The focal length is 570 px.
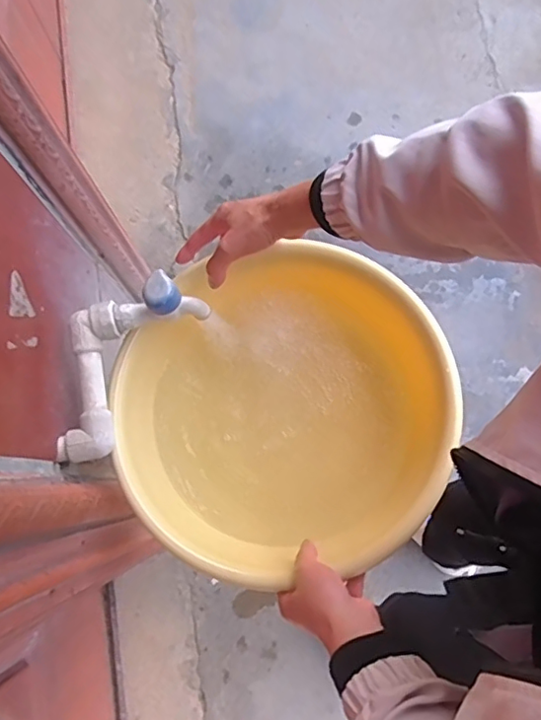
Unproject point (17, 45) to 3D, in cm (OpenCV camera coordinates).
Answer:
(-59.0, -73.2, 133.4)

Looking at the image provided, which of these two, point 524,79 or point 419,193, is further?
point 524,79

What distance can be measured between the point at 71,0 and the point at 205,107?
1.492 ft

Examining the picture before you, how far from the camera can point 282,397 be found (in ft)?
2.32

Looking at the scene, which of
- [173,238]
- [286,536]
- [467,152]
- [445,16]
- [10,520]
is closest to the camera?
[467,152]

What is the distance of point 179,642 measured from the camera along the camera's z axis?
1.23 meters

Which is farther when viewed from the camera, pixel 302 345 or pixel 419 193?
pixel 302 345

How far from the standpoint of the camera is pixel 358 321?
0.72m

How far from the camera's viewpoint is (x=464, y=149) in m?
0.37

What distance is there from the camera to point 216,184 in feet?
4.81

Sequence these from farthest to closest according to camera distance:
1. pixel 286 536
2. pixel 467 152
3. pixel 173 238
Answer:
pixel 173 238
pixel 286 536
pixel 467 152

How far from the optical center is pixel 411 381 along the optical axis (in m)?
0.69

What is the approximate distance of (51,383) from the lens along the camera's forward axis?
1.960 ft

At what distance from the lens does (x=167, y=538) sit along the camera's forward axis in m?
0.59

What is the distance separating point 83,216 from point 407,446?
507 millimetres

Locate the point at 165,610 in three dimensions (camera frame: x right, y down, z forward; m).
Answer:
(-0.227, 0.540, 1.237)

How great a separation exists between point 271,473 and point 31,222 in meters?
0.39

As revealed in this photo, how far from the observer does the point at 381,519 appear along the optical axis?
68.0 cm

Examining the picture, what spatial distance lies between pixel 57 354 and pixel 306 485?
0.33 meters

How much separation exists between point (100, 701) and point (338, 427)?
83.2 centimetres

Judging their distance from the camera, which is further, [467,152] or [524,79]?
[524,79]

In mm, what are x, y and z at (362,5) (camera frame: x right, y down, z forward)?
(258, -993, 1603)

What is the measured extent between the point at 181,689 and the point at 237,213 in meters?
1.06
